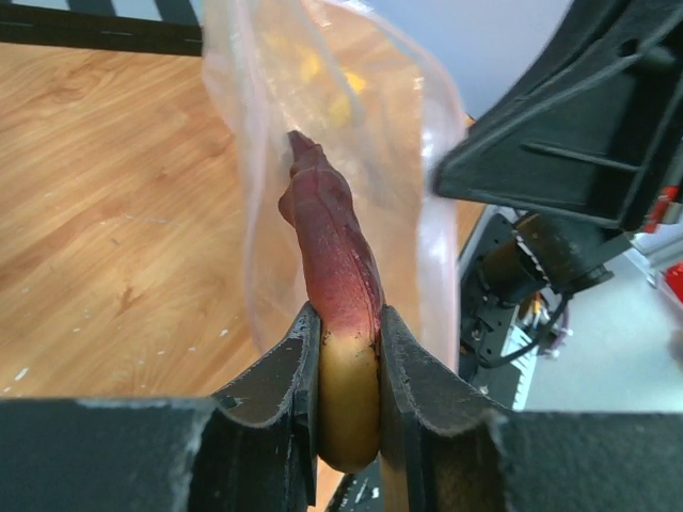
the point at 358,362 distance from viewpoint (cm): 11.3
farther one between the point at 133,153 and the point at 438,324: point at 133,153
distance camera to the point at 638,97 (cm): 17.0
straight-line distance the point at 438,324 to the point at 358,362 (cm): 7.3
the point at 29,81 camera range (cm): 36.7
range the point at 394,251 to the point at 638,97 (cm): 10.9
the point at 394,251 range from camera (cm): 17.6
the point at 491,394 distance from viewpoint (cm): 43.8
